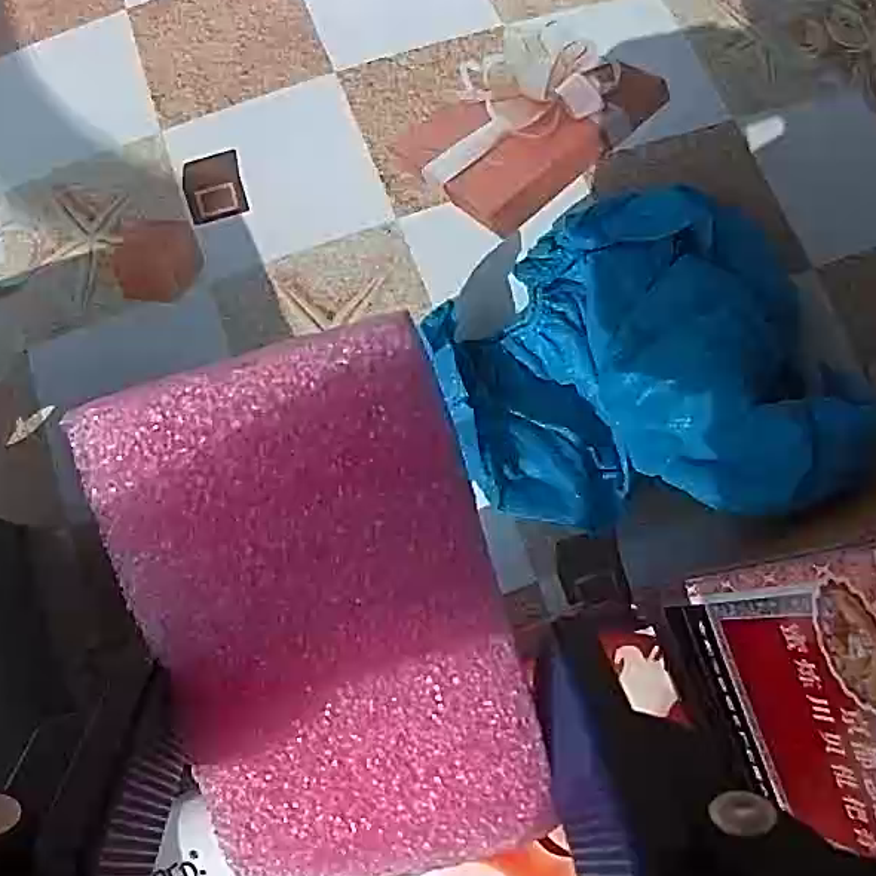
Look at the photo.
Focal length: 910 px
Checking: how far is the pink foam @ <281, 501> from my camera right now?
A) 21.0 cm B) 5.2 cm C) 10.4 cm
C)

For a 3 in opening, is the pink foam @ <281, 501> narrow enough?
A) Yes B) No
A)

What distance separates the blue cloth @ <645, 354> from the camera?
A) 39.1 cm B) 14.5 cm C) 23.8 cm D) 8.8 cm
C)

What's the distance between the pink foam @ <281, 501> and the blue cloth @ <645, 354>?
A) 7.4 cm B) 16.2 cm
B)

